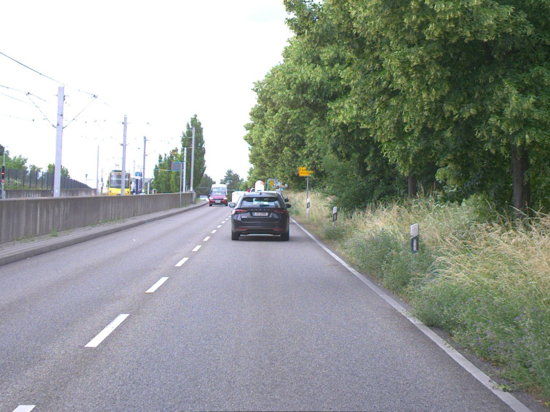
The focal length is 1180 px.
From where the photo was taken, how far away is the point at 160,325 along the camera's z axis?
522 inches

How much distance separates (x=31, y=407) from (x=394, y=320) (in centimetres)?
643

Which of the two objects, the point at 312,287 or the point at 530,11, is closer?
the point at 530,11

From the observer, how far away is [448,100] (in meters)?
16.7

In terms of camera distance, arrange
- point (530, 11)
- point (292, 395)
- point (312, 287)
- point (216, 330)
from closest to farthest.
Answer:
point (292, 395) → point (216, 330) → point (530, 11) → point (312, 287)

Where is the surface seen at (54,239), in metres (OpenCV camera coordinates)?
(-5.72, 0.87, 30.58)

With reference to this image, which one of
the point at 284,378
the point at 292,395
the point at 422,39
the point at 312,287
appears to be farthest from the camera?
the point at 312,287

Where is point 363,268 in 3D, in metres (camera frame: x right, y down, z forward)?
(1.65, 1.15, 21.99)

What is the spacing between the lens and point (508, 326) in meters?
10.2

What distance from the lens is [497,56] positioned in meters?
18.3

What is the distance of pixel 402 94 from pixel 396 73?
2289 mm

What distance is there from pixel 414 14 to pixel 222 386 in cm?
812

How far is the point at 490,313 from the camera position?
10.5 meters

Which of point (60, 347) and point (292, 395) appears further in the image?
point (60, 347)

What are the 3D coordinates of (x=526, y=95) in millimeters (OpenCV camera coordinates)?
(3552, -1552, 16613)

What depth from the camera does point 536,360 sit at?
9.07 meters

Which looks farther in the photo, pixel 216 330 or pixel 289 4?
pixel 289 4

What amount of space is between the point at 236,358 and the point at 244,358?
77mm

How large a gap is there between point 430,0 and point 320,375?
279 inches

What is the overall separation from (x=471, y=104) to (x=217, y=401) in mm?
9835

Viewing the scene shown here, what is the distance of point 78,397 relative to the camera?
8.75 m

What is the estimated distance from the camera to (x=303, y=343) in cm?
1180

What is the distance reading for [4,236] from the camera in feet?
88.1
